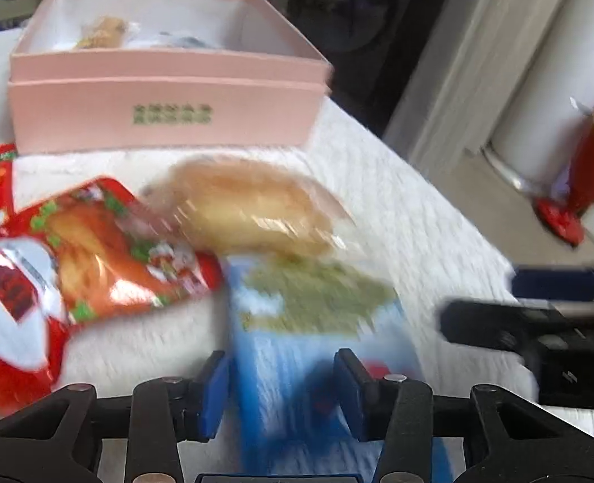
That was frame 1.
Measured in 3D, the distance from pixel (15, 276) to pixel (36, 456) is 4 inches.
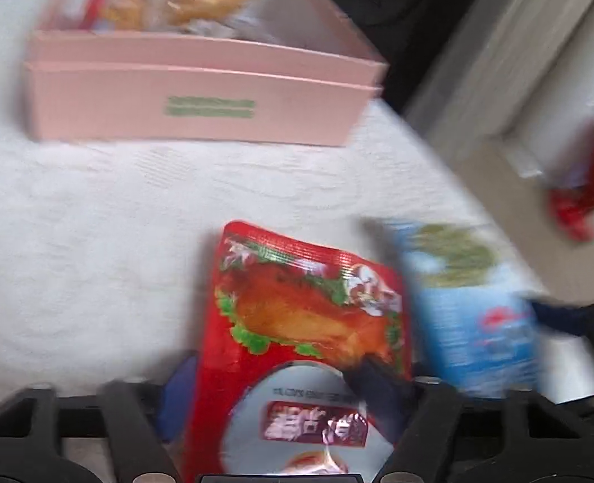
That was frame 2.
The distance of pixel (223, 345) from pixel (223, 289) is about 1 inch.
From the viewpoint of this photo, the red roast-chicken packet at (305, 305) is 6 inches away.
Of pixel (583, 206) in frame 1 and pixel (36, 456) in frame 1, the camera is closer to pixel (36, 456) in frame 1.
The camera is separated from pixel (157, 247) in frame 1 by 7 inches.
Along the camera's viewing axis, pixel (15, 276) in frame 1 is 5 inches out.
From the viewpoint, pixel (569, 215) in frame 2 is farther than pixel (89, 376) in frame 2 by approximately 47 inches.
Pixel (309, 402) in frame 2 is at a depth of 5 inches.
